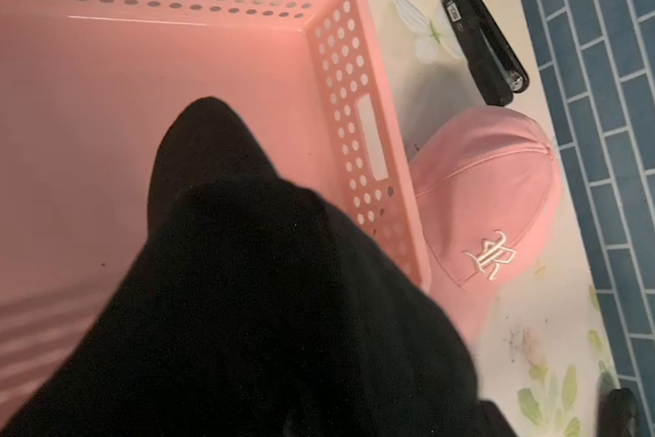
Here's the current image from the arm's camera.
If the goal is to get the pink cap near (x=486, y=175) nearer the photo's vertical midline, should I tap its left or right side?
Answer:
right
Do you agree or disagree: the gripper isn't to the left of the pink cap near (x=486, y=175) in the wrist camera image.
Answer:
disagree
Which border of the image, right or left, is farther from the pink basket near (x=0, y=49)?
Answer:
right
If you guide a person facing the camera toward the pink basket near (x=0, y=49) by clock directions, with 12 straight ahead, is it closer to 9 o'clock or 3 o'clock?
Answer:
3 o'clock
